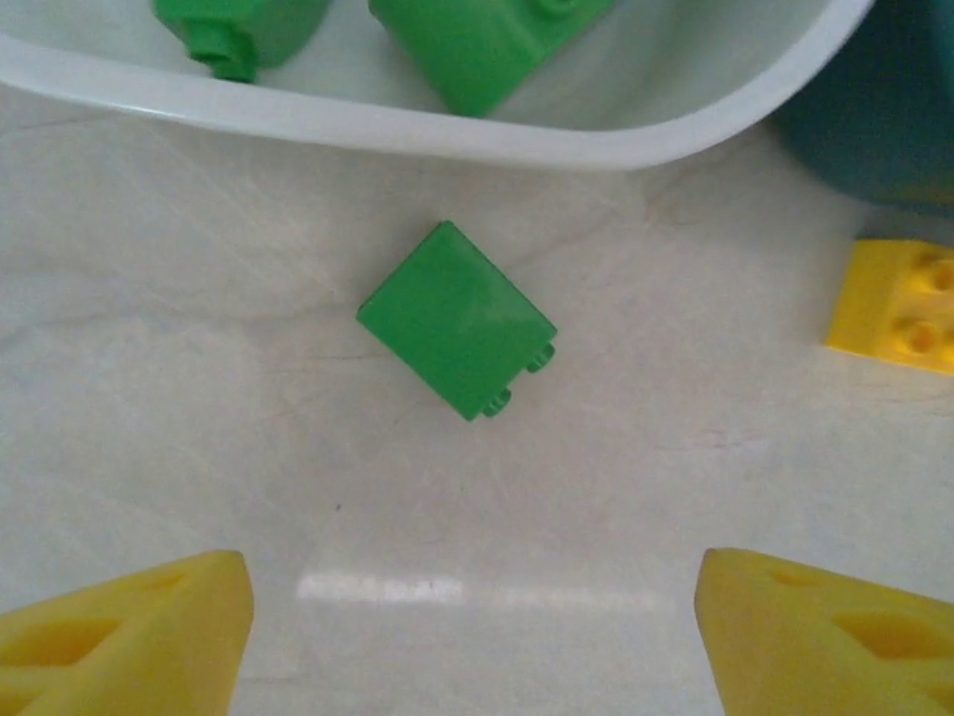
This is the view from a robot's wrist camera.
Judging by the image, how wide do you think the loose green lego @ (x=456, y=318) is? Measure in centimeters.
3.9
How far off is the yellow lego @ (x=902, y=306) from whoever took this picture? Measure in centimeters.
15.0
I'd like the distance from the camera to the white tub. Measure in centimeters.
8.2
